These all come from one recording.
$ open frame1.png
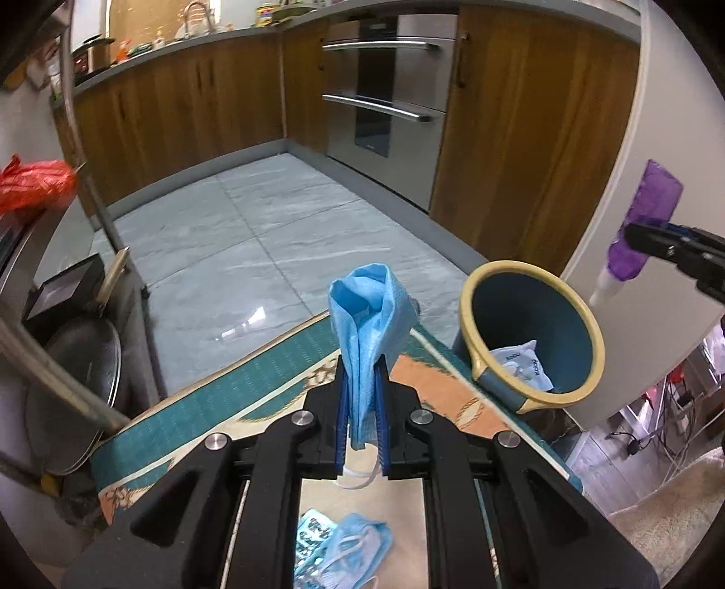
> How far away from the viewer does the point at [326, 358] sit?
33.0 centimetres
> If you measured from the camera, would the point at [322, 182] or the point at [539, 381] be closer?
the point at [539, 381]
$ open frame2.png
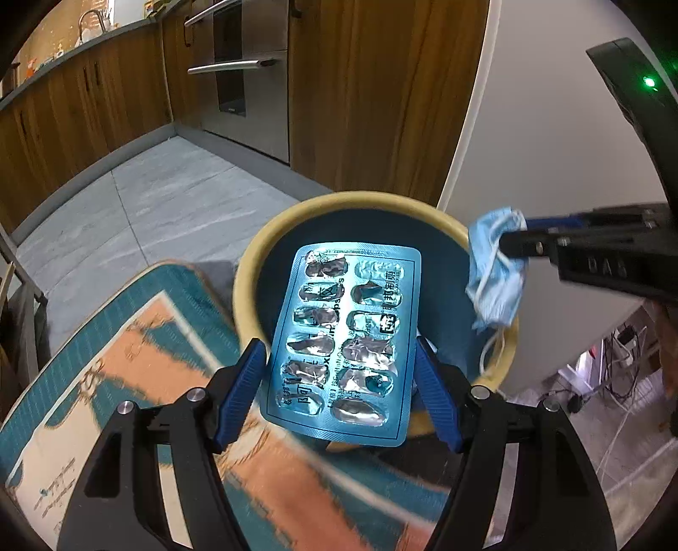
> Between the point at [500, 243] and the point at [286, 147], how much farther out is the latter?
46.3 centimetres
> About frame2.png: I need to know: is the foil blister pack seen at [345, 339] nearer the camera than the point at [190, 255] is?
yes
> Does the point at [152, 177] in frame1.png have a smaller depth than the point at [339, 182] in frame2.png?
no
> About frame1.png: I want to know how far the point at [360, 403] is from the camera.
9.6 centimetres
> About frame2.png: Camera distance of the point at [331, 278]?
12.7 centimetres
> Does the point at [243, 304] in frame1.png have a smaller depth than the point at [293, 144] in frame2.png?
no
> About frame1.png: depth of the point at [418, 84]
57.2 centimetres
